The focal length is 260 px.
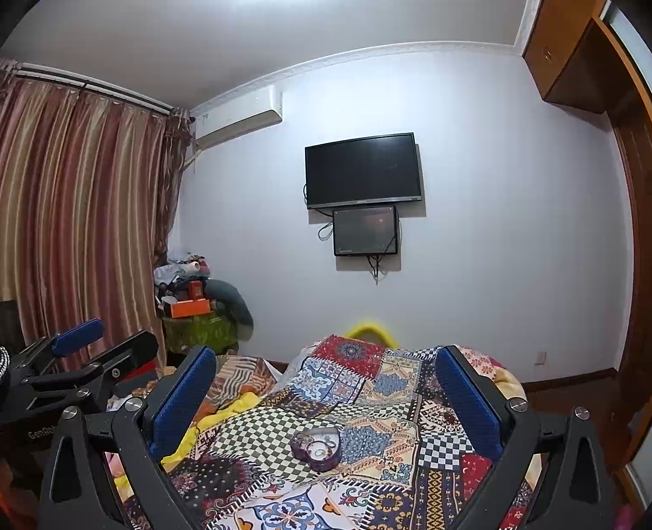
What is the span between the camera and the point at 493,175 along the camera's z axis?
52.54 inches

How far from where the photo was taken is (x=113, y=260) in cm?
148.2

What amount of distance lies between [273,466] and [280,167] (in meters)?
1.82

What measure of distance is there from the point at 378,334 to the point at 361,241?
602mm

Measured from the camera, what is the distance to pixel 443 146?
143.6cm

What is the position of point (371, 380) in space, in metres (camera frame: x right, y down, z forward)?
(0.155, 0.383, 0.818)

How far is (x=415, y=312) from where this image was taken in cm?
156.0

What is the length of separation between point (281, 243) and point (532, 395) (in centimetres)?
210.4

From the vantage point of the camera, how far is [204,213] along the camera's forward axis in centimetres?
209.1

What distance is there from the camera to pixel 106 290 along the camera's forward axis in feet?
4.60

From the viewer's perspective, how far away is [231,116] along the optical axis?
182.7 centimetres

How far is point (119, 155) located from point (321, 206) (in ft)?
5.62

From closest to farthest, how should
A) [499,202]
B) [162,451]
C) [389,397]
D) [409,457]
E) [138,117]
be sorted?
[162,451]
[409,457]
[389,397]
[499,202]
[138,117]

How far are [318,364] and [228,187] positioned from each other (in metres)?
1.69

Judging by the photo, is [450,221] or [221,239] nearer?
[450,221]

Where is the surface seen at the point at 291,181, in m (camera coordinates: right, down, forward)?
(-0.238, -0.593, 1.799)

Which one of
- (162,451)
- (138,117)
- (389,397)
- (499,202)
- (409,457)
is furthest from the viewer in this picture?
(138,117)

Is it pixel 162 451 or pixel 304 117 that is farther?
pixel 304 117

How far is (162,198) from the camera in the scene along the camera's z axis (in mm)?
1940

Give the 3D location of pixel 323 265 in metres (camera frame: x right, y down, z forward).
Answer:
(-0.016, 0.005, 1.748)

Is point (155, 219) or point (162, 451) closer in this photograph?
point (162, 451)

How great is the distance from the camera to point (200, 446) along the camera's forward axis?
445 mm

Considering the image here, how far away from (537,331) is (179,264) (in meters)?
2.63
